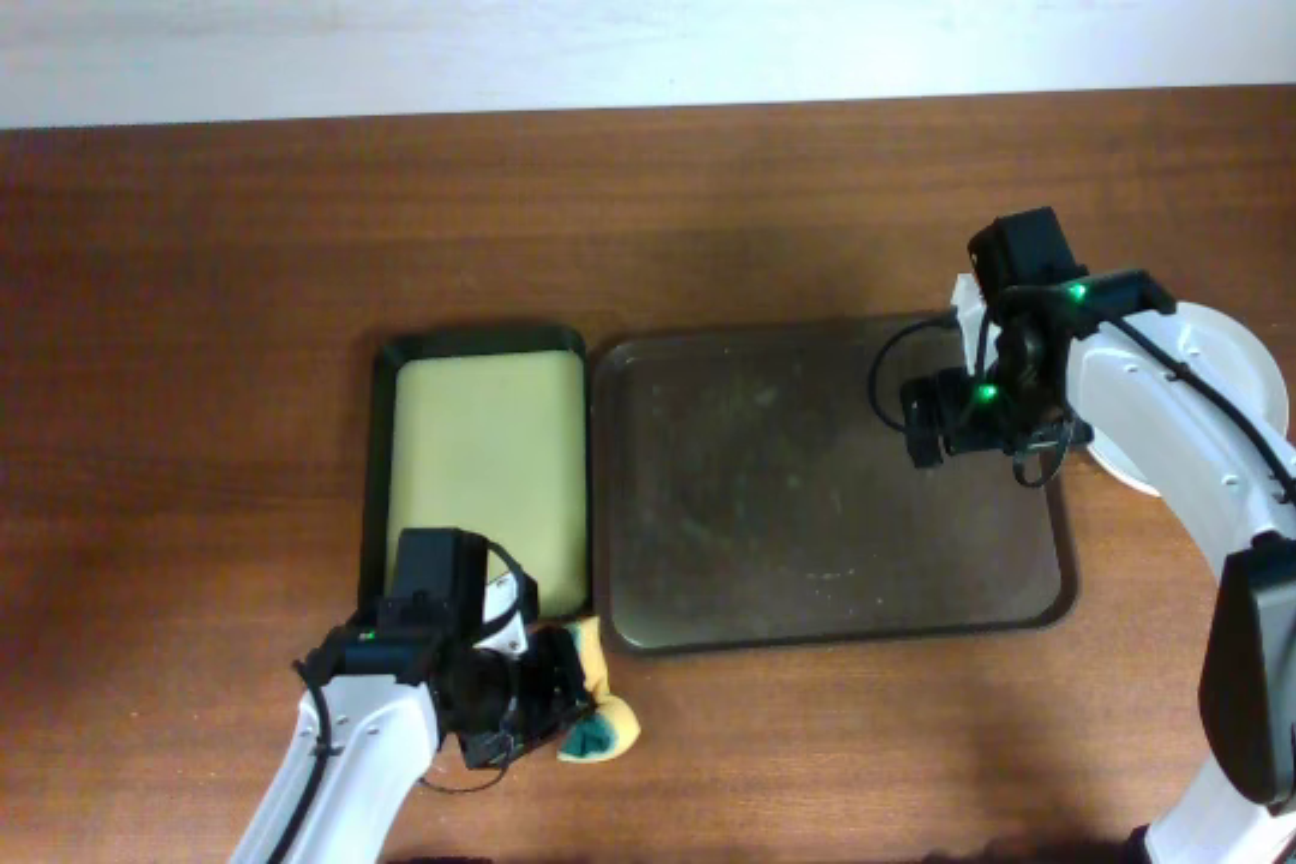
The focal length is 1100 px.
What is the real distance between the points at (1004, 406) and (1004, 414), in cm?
0.8
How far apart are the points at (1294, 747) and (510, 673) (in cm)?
48.3
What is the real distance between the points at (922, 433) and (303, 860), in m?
0.494
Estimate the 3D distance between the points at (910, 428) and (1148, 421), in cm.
26.6
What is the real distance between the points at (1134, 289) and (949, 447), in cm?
20.3
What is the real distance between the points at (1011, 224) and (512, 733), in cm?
47.9
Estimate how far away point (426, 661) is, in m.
0.601
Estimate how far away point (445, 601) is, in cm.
68.2
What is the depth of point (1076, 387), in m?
0.621
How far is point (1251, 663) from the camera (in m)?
0.466
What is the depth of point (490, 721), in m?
0.723
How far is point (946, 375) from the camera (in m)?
0.802
